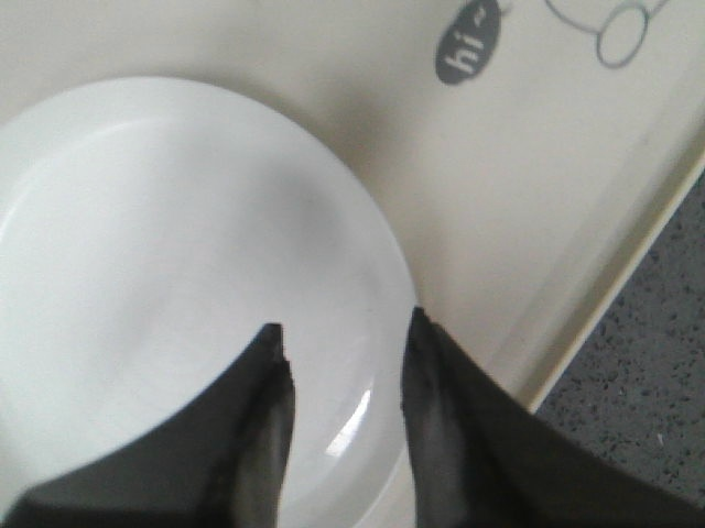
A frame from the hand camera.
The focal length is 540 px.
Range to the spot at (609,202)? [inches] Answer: It's about 7.5 inches away.
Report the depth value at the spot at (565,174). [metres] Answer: Roughly 0.190 metres from the viewpoint.
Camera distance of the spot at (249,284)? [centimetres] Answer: Close to 19.8 centimetres.
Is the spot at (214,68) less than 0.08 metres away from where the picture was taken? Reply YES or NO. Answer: NO
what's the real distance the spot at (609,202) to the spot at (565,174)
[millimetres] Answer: Approximately 18 millimetres.
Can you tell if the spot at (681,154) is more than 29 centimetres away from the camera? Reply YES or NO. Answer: NO
